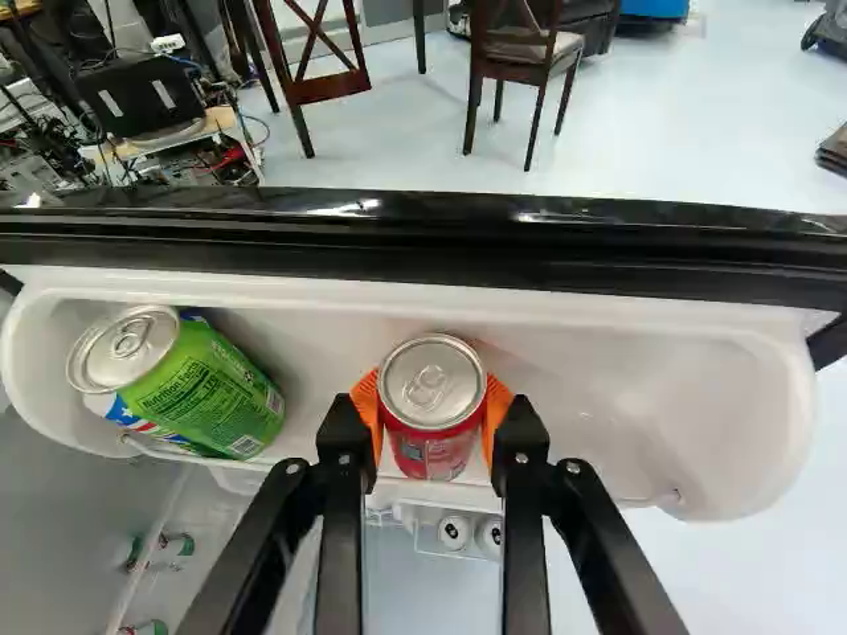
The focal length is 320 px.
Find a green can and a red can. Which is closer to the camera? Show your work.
Green can: pixel (178, 373), depth ≈ 16.7 cm
Red can: pixel (430, 384), depth ≈ 14.3 cm
Compare the depths: 14.3 < 16.7
Answer: red can
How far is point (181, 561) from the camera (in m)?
0.47
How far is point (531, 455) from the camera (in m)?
0.12
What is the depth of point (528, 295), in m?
0.15
